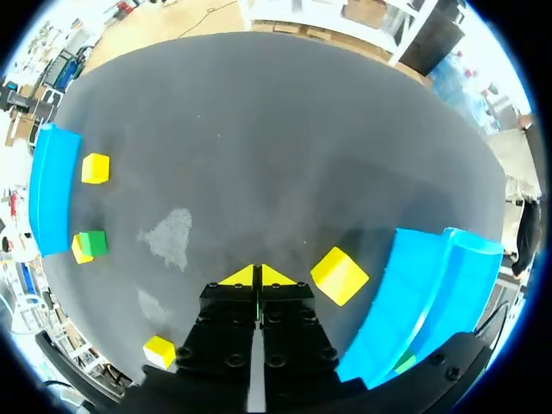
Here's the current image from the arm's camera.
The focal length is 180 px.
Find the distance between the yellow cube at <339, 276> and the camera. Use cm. 10.6 cm.
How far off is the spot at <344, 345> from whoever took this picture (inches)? 5.2 in.
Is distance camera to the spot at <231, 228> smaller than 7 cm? No.
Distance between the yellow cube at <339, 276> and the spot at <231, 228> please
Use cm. 9.0 cm.
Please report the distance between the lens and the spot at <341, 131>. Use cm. 13.6 cm.
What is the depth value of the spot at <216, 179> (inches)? 5.8 in.
